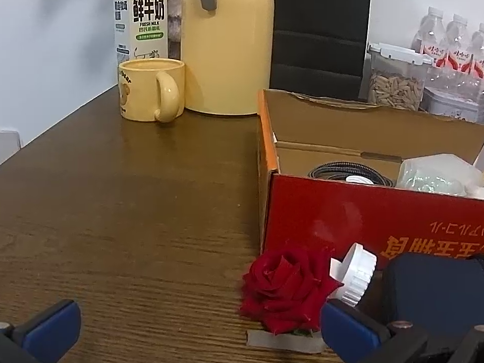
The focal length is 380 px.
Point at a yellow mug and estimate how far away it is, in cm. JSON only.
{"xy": [152, 85], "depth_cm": 48.7}
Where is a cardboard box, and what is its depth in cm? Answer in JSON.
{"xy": [303, 133], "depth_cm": 44.1}
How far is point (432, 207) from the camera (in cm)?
22.1
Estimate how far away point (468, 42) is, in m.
0.591
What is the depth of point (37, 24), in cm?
77.6
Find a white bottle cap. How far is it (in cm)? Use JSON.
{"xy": [356, 269], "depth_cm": 21.0}
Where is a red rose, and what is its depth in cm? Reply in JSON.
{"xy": [286, 286], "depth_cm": 20.4}
